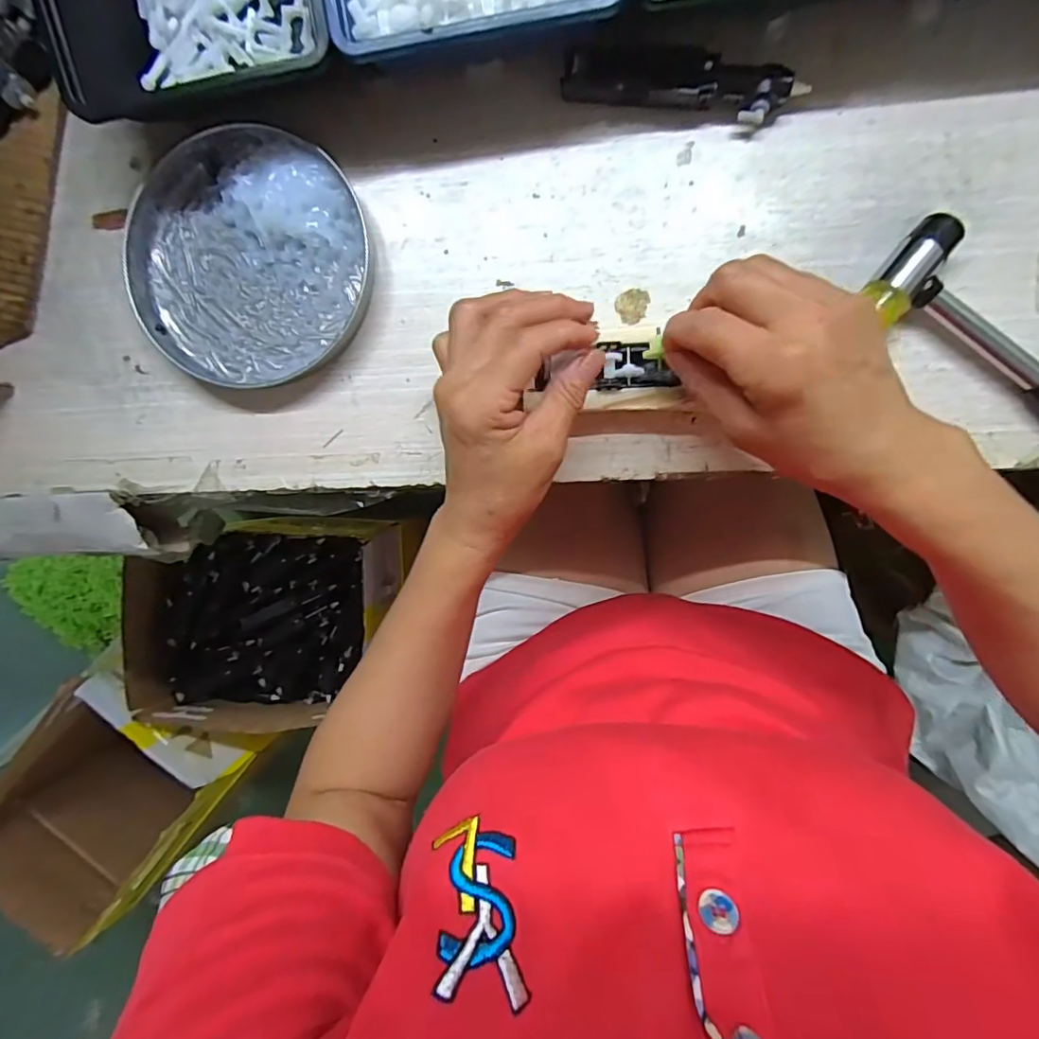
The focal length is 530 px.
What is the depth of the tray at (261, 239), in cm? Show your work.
Opposite edges: (246, 122), (246, 389)
Physical size ≈ 16.0 cm
Size in the image = 389 - 122 = 267 px
Distance from the camera = focal length × physical size / size in the image = 530 × 16.0 / 267 = 31.8 cm
